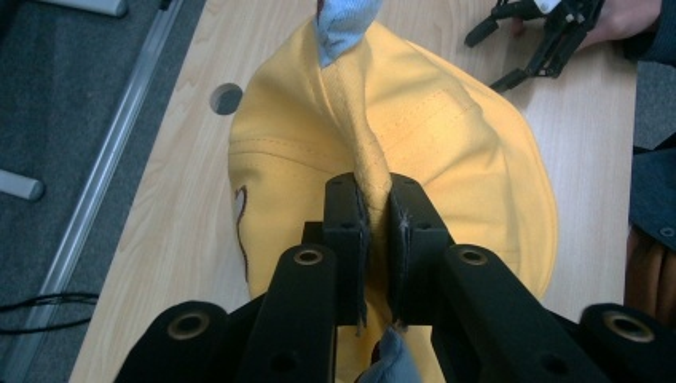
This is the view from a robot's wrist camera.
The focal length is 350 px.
**Question:** Report the depth value at pixel <241, 90>. A rough figure will do.
**Answer:** ~48 cm

**Question:** I want the one farther from the camera, pixel <421, 169> or pixel <520, 329>.
**Answer:** pixel <421, 169>

**Question:** Depth-wise, which is further back, pixel <96, 51> or pixel <660, 131>?
**Answer:** pixel <96, 51>

**Question:** Give an estimate of the distance between pixel <174, 50> and pixel <660, 131>. A rough figure will do.
**Answer:** ~159 cm

